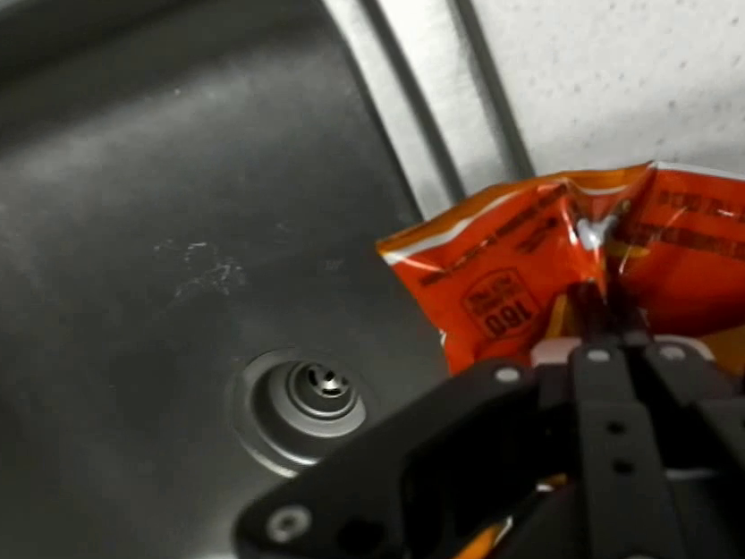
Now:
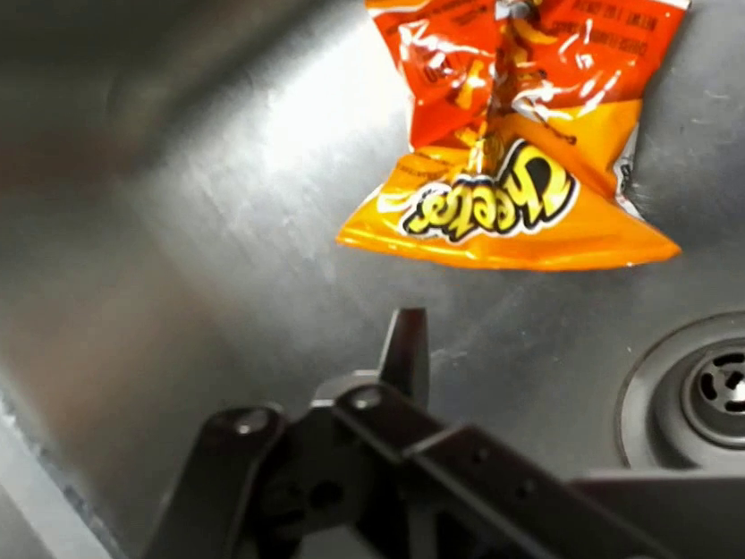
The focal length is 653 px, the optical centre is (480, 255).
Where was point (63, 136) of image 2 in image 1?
out of view
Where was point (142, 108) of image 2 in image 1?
out of view
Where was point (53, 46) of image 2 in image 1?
out of view
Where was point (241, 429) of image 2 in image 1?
on the gripper
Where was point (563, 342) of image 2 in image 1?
[191, 345]
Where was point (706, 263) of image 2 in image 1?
[276, 313]
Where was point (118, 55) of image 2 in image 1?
out of view
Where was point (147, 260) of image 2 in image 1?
out of view
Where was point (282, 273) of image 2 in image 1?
out of view
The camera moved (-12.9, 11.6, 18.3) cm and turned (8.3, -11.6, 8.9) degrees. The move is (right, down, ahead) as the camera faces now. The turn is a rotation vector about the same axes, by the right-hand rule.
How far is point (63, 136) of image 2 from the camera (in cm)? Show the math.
Same point in image 1: out of view, so can't triangulate
Depth ≈ 25.3 cm
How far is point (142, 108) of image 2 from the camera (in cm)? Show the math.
Same point in image 1: out of view, so can't triangulate
Depth ≈ 28.2 cm
